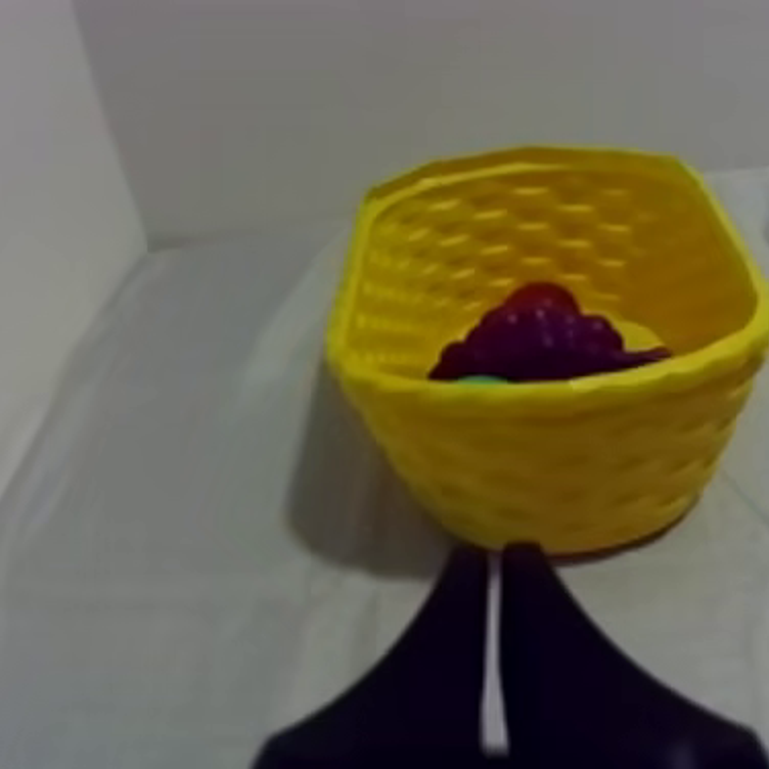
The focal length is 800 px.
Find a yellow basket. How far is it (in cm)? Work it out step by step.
Pixel: (567, 465)
Endpoints: (327, 343), (763, 357)
Size in the image = sqrt((763 - 327)^2 + (357 - 343)^2) = 436 px
Physical size ≈ 17.9 cm
Depth = focal length * physical size / size in the image = 800 * 17.9 / 436 = 32.8 cm
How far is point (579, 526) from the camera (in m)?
0.34
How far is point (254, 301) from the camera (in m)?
0.61
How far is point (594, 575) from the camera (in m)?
0.35
